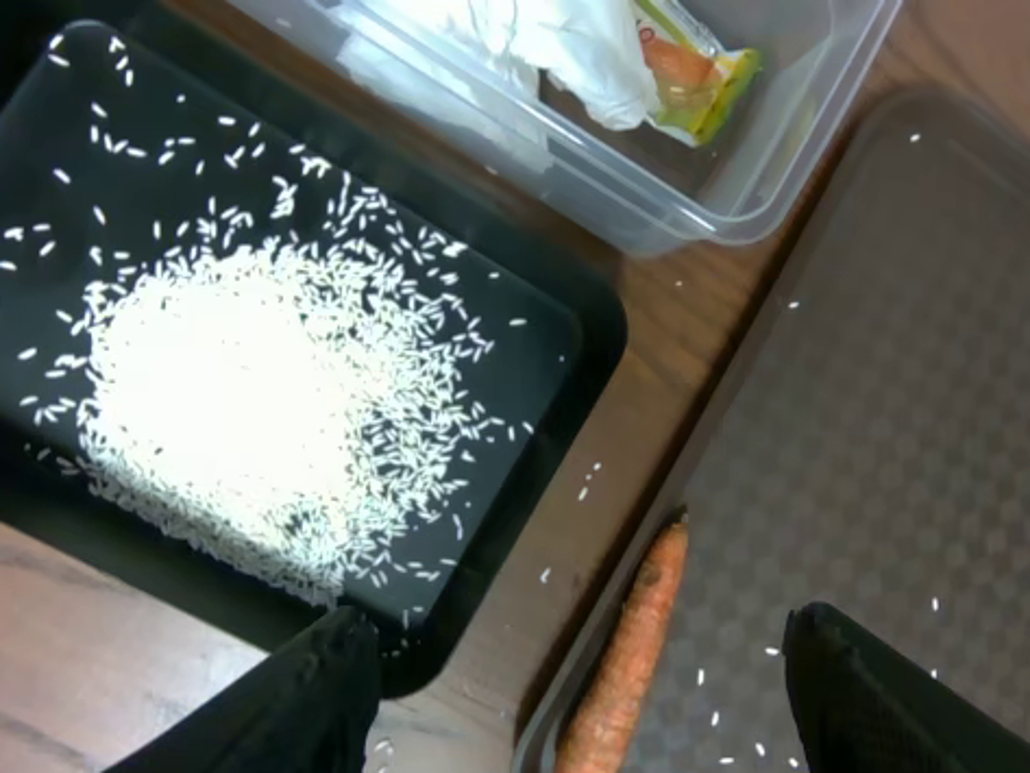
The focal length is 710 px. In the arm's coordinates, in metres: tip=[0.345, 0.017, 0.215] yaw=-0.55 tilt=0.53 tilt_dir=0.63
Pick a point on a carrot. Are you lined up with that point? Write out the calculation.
Carrot: pixel (641, 599)
Where the gripper would land: (464, 484)
Error right in the image ≈ 0.076 m
Error up in the image ≈ -0.049 m
Image right, in the arm's axes = (cos(yaw), sin(yaw)) = (cos(-0.55), sin(-0.55)) = (0.853, -0.523)
Image up, in the arm's axes = (-sin(yaw), cos(yaw)) = (0.523, 0.853)
Move = error right × image right + error up × image up = 0.076 × (0.853, -0.523) + (-0.049) × (0.523, 0.853) = (0.039, -0.082) m
Goal = tip + move = (0.345, 0.017) + (0.039, -0.082) = (0.384, -0.065) m
Length of the move = √(0.039² + (-0.082)²) = 0.091 m
Lined up (within 0.02 m)? 0.091 ≥ 0.02, so no
